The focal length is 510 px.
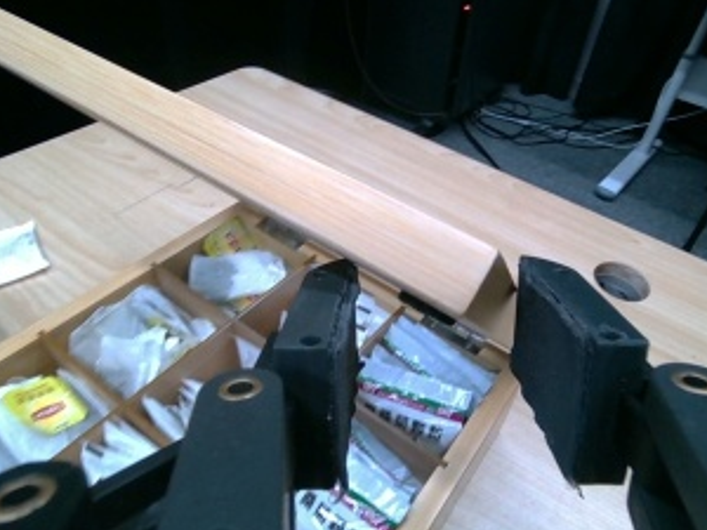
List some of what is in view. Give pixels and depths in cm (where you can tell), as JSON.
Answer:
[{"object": "loose sachet", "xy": [5, 253], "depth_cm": 42.9}, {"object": "box", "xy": [463, 448], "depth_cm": 23.2}, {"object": "lid", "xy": [250, 166]}]

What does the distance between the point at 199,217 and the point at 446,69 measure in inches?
57.14

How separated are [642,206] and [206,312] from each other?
168.8 cm

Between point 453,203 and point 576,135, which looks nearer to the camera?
point 453,203

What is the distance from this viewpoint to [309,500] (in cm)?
22.9

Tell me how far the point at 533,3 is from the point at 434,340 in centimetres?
217.0

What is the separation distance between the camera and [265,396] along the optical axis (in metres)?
0.067

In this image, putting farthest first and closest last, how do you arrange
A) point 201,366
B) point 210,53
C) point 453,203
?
point 210,53 → point 453,203 → point 201,366

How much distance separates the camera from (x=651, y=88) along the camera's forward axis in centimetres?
201.9

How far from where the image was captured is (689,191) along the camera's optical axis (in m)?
1.688

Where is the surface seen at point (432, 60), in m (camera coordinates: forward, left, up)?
(1.704, -0.269, 0.692)

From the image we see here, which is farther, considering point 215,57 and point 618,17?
point 618,17

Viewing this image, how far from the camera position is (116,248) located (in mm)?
440

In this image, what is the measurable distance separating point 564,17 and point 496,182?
1.913 m

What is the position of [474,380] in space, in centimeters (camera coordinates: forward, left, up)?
(26.7, -6.5, -6.1)

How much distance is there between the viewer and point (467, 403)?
0.834ft

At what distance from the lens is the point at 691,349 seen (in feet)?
1.257

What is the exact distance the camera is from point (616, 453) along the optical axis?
73mm
